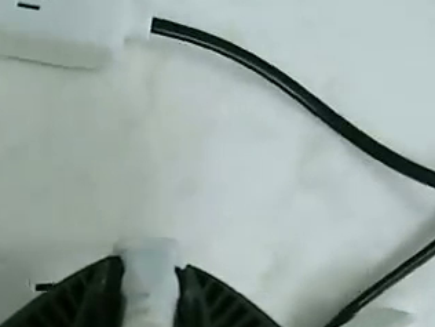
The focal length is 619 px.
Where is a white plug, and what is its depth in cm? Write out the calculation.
Location: (146, 294)
Edge pixels: (122, 306), (176, 306)
Apparent size = 176 − 122 = 54 px
Physical size ≈ 1.1 cm
Depth = focal length × physical size / apparent size = 619 × 1.1 / 54 = 12.6 cm
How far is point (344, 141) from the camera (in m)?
0.20
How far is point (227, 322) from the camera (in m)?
0.12
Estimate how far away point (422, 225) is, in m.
0.20
